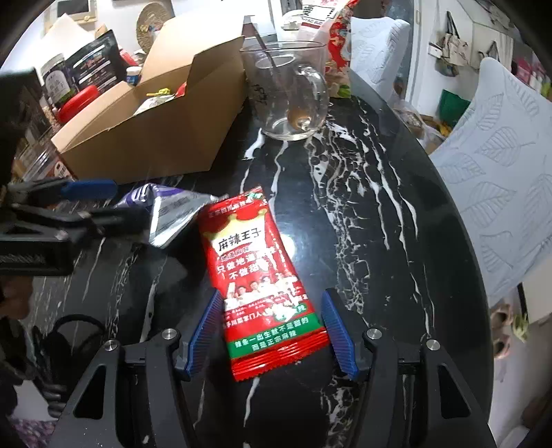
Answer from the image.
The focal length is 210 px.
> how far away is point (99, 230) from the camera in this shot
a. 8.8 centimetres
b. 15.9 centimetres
a.
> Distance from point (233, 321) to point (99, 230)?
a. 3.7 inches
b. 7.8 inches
a.
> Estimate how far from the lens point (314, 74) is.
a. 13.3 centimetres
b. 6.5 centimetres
a.
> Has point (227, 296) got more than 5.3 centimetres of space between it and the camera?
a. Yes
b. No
a.
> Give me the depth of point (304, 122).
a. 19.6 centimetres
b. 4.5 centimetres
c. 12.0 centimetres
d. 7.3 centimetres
a.
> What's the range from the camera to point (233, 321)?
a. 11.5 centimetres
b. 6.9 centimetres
a.
